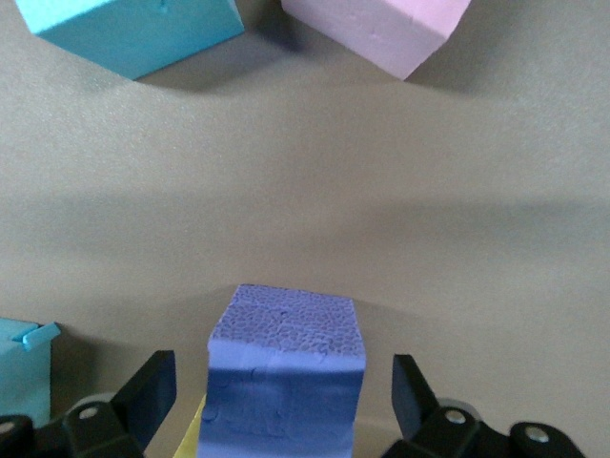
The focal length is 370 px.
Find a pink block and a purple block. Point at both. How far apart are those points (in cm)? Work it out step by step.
Pink block: pixel (395, 33), depth ≈ 12.8 cm
Purple block: pixel (287, 347), depth ≈ 13.2 cm
Difference in the image plane ≈ 11.7 cm
Depth difference = 13.2 - 12.8 = 0.4 cm
Distance = sqrt(difference in the image plane^2 + depth difference^2) = sqrt(11.7^2 + 0.4^2) = 11.7 cm
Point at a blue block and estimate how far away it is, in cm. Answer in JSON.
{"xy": [134, 37], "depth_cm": 13.5}
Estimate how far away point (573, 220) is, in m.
0.18
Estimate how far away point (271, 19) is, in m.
0.17
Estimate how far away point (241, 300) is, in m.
0.17
